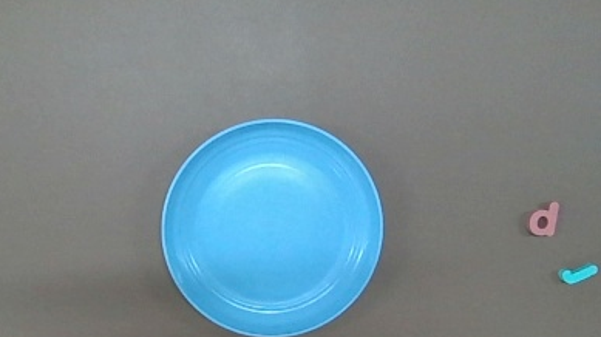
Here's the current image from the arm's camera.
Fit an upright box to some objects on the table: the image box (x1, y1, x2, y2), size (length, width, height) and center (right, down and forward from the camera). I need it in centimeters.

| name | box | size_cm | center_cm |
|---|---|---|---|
| blue plate | [162, 119, 383, 337] | [19.2, 19.1, 2.0] | [-2.7, 5.6, 54.6] |

